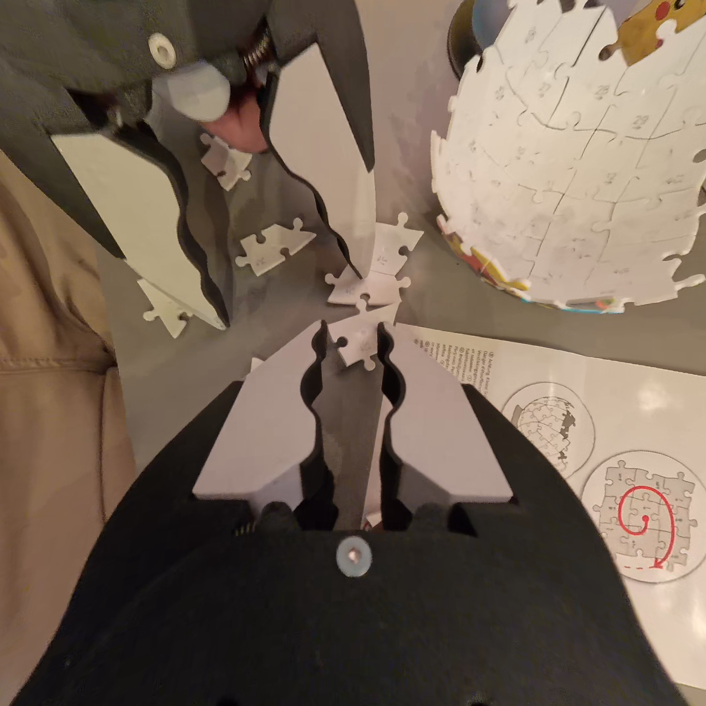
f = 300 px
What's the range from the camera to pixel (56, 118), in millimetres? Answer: 82 millimetres.
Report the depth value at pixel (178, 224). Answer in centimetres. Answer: 11.1 centimetres.
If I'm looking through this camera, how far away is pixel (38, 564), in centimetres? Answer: 16.3 centimetres.
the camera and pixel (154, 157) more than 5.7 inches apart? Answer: No.
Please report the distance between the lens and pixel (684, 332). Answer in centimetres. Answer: 16.0 centimetres.
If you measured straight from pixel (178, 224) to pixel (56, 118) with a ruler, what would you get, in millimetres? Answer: 37 millimetres.
